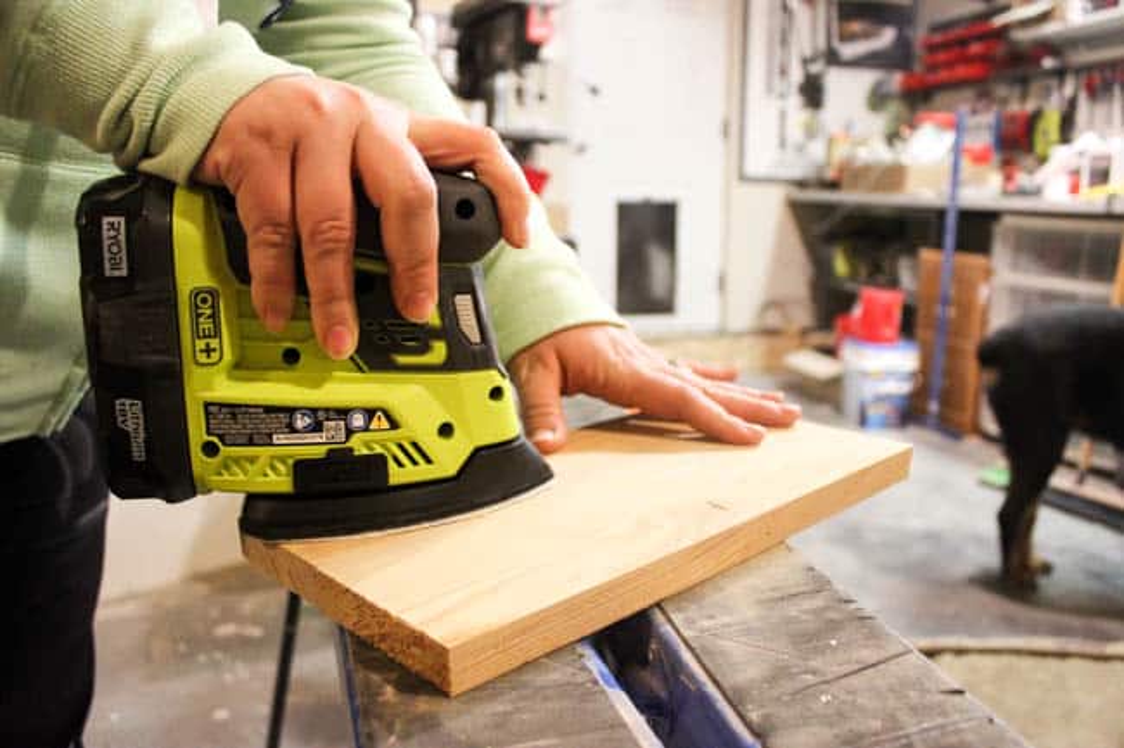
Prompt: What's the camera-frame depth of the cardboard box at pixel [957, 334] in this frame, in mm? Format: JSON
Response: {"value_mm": 3638}

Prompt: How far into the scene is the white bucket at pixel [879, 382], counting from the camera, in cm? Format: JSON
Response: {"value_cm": 370.2}

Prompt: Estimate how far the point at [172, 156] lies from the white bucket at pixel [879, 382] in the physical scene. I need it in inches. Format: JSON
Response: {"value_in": 126.6}

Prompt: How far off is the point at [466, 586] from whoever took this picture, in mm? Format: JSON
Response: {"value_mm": 789}

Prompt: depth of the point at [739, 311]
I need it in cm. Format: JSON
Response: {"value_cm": 495.2}

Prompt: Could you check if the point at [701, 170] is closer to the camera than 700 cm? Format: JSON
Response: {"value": true}

